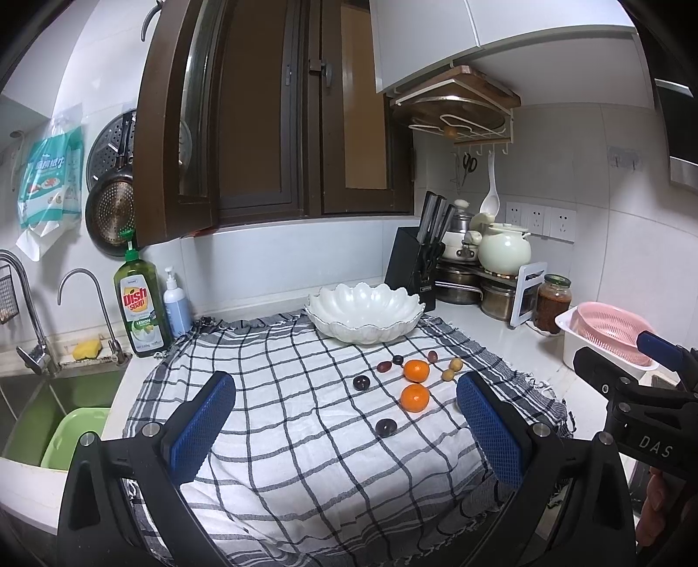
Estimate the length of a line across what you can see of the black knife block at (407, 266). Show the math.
True span ≈ 13.5 cm
Opposite edges: (388, 264), (434, 271)
Apparent span = sqrt((434 - 388)^2 + (271 - 264)^2) = 47 px
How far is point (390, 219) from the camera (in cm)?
82.2
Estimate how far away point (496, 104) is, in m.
0.488
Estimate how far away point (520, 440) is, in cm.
6.0
